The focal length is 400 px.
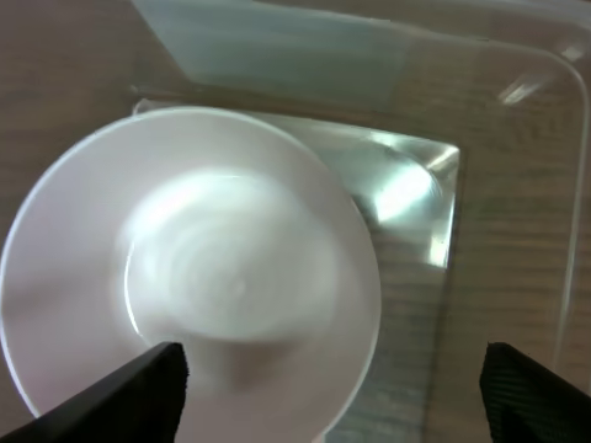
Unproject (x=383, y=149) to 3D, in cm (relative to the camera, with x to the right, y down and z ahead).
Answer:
(4.2, -3.4, 18.6)

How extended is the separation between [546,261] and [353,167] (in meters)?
0.101

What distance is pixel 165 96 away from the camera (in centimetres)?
19.9

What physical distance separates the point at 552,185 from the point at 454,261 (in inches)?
2.30

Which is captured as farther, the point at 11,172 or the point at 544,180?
the point at 11,172

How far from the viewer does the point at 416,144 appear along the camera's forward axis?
0.185 metres

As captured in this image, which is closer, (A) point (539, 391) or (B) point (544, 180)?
(A) point (539, 391)

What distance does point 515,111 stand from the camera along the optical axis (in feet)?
0.592

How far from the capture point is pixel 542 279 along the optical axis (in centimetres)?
17.8

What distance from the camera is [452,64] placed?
7.24 inches

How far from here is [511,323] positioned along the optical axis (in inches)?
7.06

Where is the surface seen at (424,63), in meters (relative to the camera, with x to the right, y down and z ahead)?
(0.061, -0.075, 0.185)

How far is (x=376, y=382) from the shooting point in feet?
0.608

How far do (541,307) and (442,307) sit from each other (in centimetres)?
4.6

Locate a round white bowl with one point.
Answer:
(195,283)

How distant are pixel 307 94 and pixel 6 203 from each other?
0.157 meters

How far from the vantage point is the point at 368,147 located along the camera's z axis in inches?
7.37
